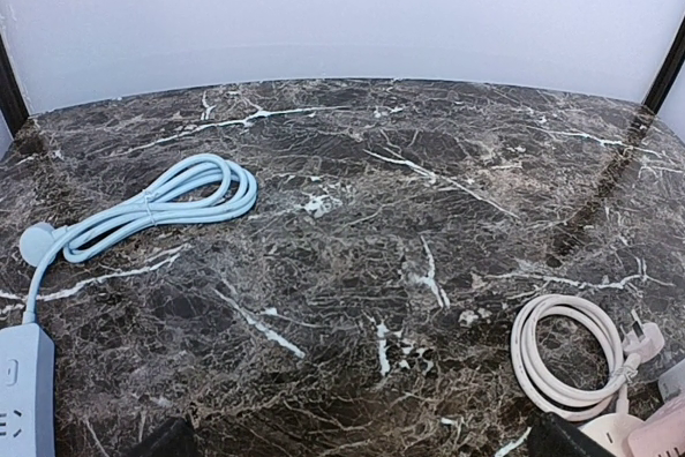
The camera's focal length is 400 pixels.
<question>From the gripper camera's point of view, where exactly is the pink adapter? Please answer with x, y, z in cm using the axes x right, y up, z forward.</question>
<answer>[17.1, -10.1, 14.5]</answer>
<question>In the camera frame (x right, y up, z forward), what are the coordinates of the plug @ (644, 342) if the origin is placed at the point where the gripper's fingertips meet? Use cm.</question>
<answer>[21.3, -2.7, 14.7]</answer>
